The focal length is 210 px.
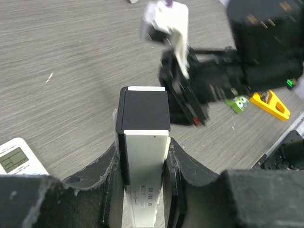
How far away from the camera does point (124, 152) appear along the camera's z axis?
9.1cm

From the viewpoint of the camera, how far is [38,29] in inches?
16.22

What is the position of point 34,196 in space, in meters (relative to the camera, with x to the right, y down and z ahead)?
(-0.018, 0.013, 0.032)

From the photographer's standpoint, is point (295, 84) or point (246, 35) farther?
point (295, 84)

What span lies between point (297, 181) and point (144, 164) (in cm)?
7.0

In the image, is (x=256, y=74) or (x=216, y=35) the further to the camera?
(x=216, y=35)

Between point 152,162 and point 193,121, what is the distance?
0.612 feet

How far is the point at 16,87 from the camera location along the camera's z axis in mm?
346

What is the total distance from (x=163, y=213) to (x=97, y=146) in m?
0.162

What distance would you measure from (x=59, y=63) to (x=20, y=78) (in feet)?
0.242

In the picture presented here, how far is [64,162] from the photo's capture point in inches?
12.85

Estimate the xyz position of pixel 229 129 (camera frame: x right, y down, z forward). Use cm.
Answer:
(19.0, 3.7, 49.9)

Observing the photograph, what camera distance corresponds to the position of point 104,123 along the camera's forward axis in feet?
1.251

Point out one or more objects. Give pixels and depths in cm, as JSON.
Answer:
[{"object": "remote control", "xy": [16, 159], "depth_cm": 28.5}]

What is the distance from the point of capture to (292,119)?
0.617 meters

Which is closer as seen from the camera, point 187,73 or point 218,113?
point 187,73

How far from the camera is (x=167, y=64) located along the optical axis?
0.245 m

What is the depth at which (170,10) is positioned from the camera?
0.205 m
